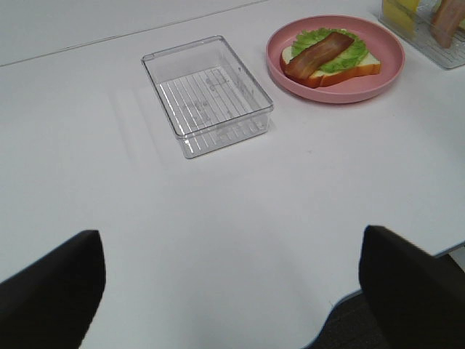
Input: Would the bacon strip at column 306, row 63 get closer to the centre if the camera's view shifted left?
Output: no
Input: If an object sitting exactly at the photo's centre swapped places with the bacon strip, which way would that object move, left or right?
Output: right
